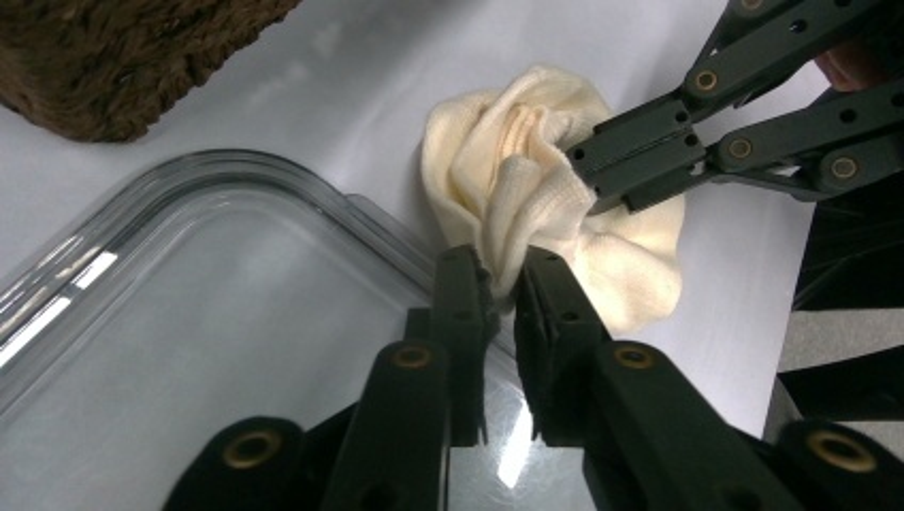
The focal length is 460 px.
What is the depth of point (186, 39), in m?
0.09
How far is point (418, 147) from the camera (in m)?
0.14
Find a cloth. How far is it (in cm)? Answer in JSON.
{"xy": [510, 196], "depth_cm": 9.6}
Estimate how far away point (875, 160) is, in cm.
10.7
